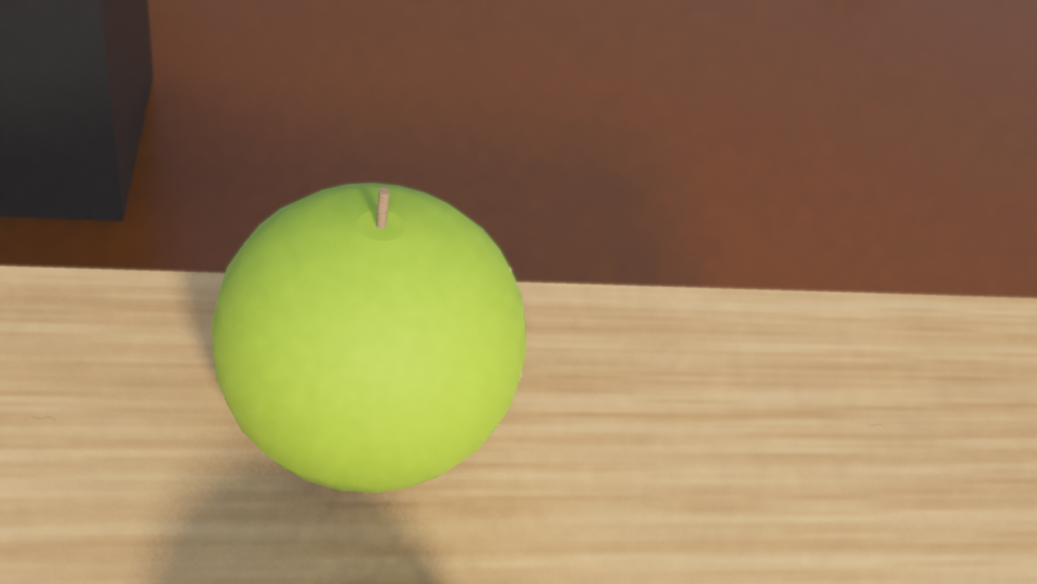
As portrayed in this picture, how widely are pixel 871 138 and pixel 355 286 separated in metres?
1.809

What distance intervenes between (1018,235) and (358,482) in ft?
5.644

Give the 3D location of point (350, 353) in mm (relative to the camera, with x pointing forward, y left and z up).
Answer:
(259, 38, -14)

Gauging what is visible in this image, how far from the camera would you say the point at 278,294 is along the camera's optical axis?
0.265m

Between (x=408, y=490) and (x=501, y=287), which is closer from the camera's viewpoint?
(x=501, y=287)

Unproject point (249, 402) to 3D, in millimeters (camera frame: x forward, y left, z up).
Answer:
(271, 63, -26)

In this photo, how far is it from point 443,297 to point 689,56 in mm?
1863

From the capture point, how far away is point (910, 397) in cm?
36.5

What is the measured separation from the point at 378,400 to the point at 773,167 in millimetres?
1642

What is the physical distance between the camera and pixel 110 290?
1.144 ft

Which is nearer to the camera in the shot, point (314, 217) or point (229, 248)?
point (314, 217)

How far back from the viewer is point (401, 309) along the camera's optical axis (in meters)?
0.262

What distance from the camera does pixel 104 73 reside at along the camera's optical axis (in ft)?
4.455

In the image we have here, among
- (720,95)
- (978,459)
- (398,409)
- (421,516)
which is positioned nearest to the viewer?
(398,409)

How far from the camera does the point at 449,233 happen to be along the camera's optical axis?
0.279 meters

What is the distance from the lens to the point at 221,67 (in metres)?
1.811

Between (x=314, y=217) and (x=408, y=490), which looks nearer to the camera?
(x=314, y=217)

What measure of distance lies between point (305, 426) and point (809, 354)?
0.180 m

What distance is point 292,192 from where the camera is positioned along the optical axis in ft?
5.271

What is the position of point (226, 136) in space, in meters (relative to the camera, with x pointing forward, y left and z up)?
(1.679, 0.424, 0.225)

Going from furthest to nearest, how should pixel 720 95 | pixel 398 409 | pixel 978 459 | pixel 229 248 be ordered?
1. pixel 720 95
2. pixel 229 248
3. pixel 978 459
4. pixel 398 409

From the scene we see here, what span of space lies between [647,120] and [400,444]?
5.437ft

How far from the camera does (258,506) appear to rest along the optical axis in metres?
0.299
